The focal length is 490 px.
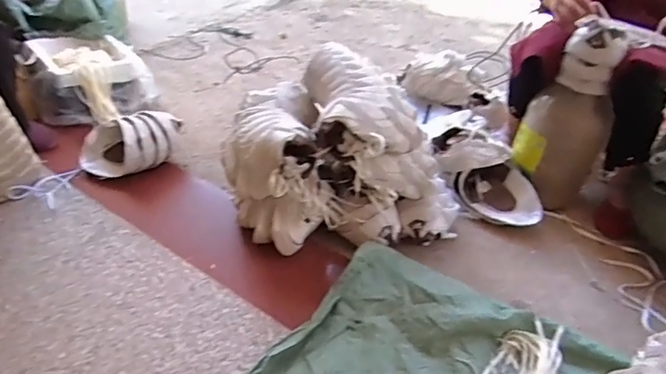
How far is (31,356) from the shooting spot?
0.943 metres

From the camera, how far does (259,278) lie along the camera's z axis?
115.6 centimetres

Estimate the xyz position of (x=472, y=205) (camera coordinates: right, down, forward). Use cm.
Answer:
(38.5, 5.1, 134.6)

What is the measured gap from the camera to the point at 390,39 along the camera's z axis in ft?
7.929

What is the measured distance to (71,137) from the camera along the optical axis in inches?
57.29

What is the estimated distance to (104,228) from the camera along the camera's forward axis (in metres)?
1.187

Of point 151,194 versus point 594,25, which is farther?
point 151,194

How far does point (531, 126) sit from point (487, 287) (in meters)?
0.448

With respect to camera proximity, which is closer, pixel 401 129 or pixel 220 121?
pixel 401 129

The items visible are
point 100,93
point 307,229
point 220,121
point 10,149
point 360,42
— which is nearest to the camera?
point 307,229

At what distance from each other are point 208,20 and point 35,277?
1814 mm

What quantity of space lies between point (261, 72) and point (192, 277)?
1.109 meters

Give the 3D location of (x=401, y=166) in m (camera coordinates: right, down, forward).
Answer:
(0.152, -0.046, 1.081)

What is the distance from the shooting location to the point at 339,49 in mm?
1160

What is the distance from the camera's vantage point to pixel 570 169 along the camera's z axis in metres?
1.328

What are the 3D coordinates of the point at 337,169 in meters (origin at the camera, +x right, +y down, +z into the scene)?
(0.010, -0.040, 1.088)

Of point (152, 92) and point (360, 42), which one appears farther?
point (360, 42)

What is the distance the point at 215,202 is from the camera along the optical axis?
131.9cm

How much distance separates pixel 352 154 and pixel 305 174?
0.108 meters

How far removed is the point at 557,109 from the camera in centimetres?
124.5

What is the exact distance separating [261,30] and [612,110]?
1.609 m

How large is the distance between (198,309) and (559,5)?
1.113 meters

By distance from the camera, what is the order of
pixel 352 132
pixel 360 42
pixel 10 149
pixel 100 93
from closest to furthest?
pixel 352 132, pixel 10 149, pixel 100 93, pixel 360 42
